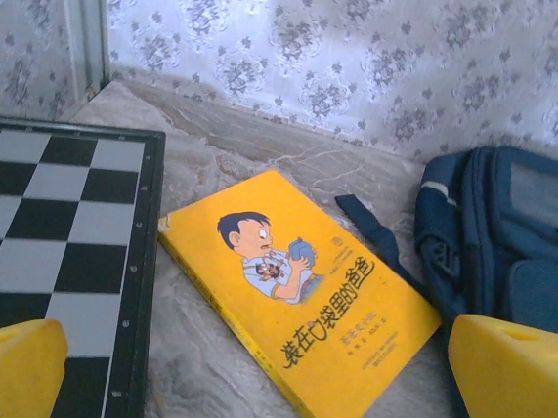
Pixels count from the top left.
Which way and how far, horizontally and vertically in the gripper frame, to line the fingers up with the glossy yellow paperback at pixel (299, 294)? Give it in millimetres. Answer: Shift 35 mm to the right and 128 mm down.
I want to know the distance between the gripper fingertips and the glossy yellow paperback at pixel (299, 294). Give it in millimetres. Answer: Something like 215 mm.
